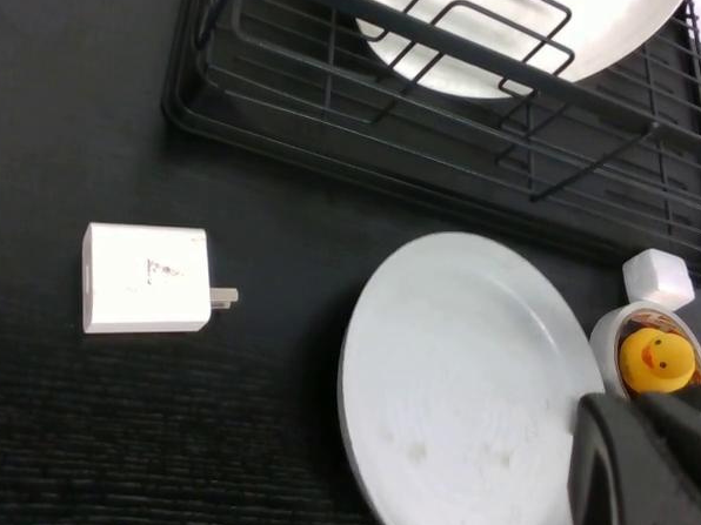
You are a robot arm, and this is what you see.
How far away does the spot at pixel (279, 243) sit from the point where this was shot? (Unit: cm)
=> 41.1cm
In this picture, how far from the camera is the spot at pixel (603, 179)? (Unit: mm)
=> 548mm
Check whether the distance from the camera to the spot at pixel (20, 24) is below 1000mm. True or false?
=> True
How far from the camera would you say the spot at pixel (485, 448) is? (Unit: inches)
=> 16.5in
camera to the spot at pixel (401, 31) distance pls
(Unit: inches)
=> 12.7in
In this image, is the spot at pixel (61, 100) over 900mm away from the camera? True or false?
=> False
